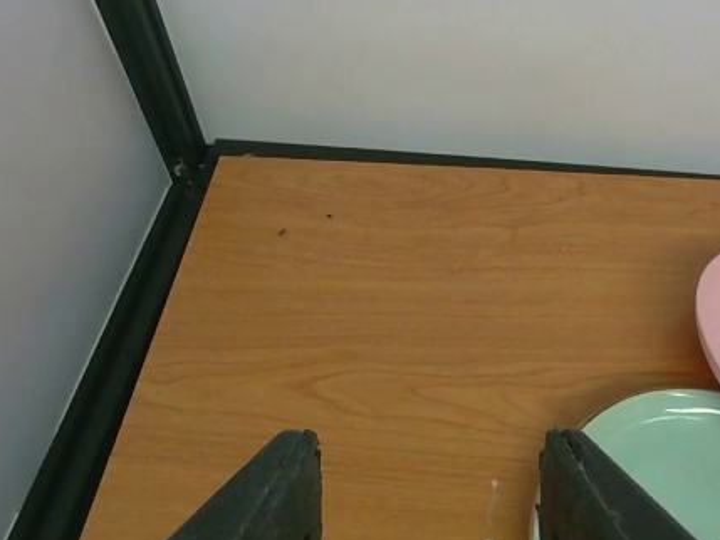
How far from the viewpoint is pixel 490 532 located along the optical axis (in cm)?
36.1

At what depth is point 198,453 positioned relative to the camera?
0.402 meters

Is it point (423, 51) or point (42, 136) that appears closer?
point (42, 136)

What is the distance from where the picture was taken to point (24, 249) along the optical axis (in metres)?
0.416

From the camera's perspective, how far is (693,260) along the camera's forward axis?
453 mm

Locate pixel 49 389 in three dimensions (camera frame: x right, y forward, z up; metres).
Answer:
(-0.203, 0.454, -0.078)

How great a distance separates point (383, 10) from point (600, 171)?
0.734ft

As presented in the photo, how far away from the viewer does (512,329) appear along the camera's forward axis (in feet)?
1.422

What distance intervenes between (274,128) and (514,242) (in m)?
0.230

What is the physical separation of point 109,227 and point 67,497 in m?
0.192

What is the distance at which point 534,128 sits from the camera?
0.514m

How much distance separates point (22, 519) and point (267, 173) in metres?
0.285

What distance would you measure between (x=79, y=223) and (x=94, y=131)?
0.218 ft

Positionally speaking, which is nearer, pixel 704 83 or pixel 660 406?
pixel 660 406

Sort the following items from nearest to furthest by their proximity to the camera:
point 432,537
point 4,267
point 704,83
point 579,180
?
1. point 432,537
2. point 4,267
3. point 704,83
4. point 579,180

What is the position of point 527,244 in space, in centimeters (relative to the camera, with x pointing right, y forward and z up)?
(12.3, 47.3, 1.9)

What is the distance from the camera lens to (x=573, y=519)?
0.250 ft

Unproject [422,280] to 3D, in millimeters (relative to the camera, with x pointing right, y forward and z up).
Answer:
(44, 462, -7)

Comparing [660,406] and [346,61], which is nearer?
[660,406]

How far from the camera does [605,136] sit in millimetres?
509

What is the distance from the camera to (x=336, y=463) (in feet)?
1.283

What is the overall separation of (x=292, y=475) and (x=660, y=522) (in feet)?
0.135

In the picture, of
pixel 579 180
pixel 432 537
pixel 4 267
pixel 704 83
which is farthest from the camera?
pixel 579 180
